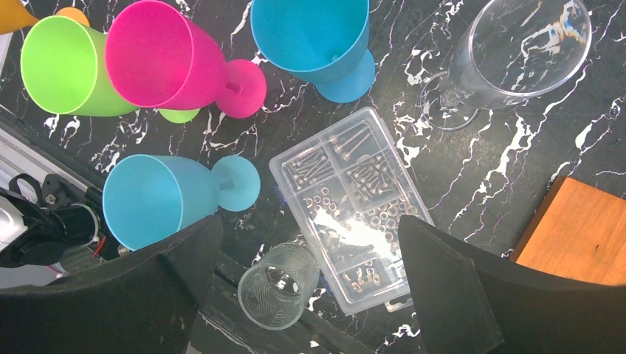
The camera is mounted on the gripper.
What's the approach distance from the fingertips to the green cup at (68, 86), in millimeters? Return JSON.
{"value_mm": 187}
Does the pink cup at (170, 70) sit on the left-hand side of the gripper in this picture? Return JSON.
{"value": true}
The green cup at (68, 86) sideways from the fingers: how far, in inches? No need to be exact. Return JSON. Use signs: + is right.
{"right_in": -9}
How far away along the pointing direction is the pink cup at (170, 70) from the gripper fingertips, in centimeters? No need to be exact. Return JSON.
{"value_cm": 21}
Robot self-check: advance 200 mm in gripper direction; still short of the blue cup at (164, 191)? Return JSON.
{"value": false}
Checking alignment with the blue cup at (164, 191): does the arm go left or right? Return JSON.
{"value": "left"}
